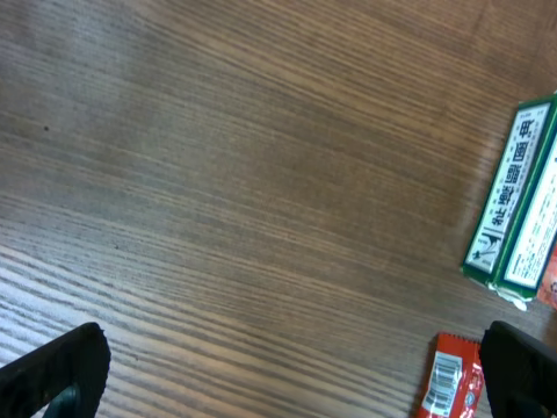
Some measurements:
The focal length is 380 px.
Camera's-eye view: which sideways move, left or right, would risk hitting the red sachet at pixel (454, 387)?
Right.
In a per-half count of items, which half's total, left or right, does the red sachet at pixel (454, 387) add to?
Right.
